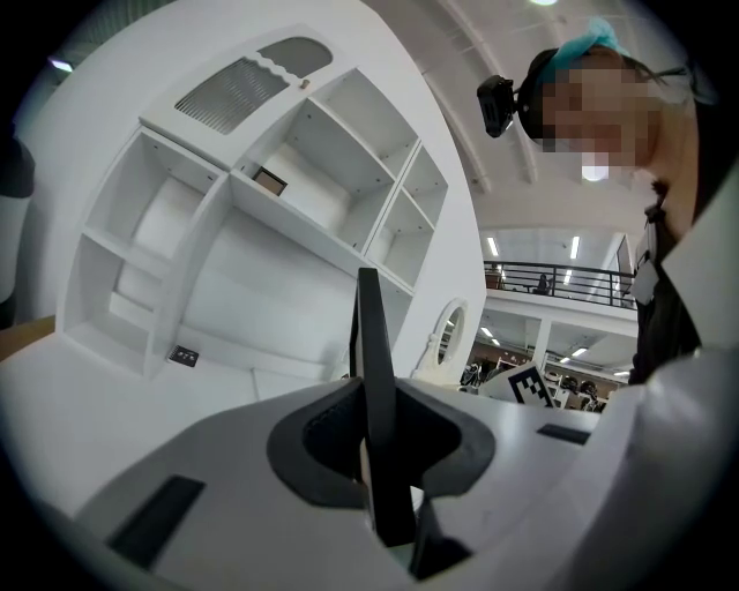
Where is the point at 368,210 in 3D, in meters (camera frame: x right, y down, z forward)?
(-0.011, -0.300, 0.589)

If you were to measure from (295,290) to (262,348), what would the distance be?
255 mm

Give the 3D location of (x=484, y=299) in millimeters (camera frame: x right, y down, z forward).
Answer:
(1562, 74, 2181)

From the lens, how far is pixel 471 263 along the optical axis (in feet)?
5.544

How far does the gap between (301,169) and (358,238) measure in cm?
37.7

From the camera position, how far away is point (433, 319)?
130.8 cm

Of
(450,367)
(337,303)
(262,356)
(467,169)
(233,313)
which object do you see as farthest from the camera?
(467,169)

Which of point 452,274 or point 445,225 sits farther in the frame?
point 452,274

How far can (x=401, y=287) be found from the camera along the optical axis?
64.0cm

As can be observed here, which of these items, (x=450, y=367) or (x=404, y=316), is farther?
(x=450, y=367)

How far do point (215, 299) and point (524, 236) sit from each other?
5.707 metres

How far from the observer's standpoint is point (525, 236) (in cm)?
356.4

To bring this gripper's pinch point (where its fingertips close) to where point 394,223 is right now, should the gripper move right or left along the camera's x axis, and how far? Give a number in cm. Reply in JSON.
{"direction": "right", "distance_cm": 10.0}

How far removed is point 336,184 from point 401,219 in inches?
12.82

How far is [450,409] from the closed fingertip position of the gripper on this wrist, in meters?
0.051

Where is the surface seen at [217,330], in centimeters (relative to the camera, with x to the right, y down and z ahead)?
(-52.8, 12.5, 47.5)

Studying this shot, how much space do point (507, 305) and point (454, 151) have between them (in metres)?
3.343

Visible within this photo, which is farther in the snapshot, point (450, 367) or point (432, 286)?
point (450, 367)

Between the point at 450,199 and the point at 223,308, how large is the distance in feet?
5.396

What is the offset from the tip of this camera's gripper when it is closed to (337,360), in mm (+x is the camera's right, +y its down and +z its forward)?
(-174, 270, 697)

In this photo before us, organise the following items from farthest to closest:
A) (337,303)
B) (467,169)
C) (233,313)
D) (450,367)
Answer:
1. (467,169)
2. (450,367)
3. (337,303)
4. (233,313)

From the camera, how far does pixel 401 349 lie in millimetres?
1099

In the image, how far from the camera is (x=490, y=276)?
3874mm

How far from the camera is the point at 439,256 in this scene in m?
1.245

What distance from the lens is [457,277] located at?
149.9 cm

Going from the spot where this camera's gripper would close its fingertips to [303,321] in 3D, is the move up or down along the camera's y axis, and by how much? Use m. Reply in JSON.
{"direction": "down", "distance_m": 0.058}

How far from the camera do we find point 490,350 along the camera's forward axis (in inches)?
214.47
